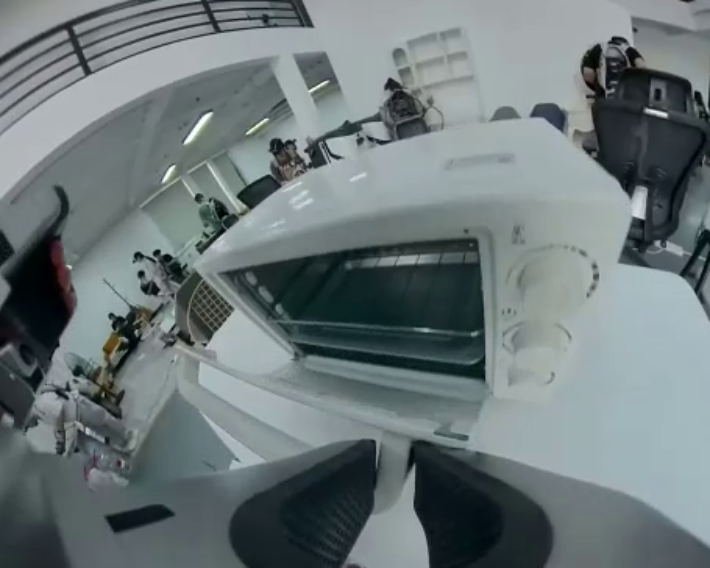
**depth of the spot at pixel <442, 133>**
It's 252 mm away.

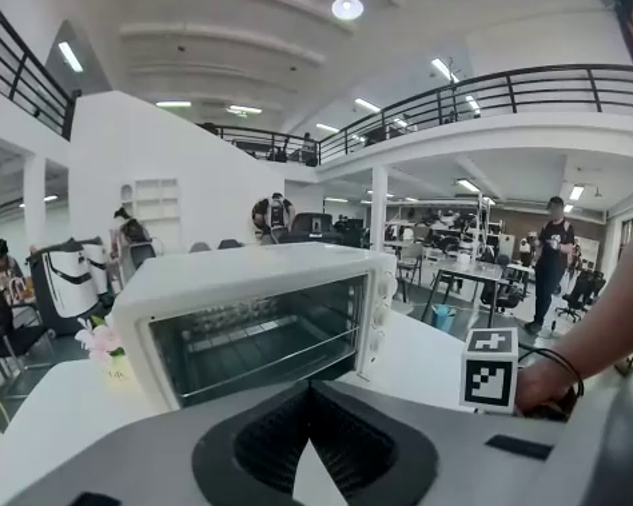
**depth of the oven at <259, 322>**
It's 464 mm away.

